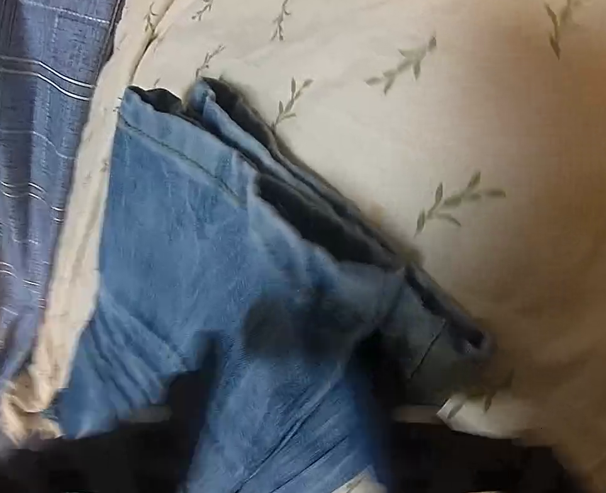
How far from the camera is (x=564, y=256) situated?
3.26 inches

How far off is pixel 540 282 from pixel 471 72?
62 millimetres

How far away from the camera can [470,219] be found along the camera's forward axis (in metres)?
0.10

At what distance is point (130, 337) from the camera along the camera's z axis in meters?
0.20

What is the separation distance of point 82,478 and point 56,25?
1.439 ft

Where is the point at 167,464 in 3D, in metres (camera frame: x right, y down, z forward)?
(-0.029, 0.048, 0.071)

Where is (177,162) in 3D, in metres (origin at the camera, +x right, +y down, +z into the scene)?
(-0.053, -0.036, 0.156)

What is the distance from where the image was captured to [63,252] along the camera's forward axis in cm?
41.7

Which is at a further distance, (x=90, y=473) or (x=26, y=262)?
(x=26, y=262)

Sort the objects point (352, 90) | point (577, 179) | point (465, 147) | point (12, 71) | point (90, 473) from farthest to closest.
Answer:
point (12, 71), point (352, 90), point (465, 147), point (577, 179), point (90, 473)

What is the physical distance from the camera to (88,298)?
34.4cm

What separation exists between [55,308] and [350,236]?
1.660ft

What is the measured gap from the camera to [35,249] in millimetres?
455

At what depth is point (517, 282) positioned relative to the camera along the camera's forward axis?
91 millimetres

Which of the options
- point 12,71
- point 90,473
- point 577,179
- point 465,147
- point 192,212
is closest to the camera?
point 90,473

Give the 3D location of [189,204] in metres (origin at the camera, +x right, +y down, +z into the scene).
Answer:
(-0.047, -0.018, 0.157)

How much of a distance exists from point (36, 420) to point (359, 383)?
2.240 ft

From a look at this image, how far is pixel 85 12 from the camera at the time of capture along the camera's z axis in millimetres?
305

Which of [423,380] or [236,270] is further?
[236,270]

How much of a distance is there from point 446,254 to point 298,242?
44 millimetres

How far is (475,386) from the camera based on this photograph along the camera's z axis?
0.317 ft

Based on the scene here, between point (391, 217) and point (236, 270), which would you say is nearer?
point (391, 217)

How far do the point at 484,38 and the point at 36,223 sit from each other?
0.54 m
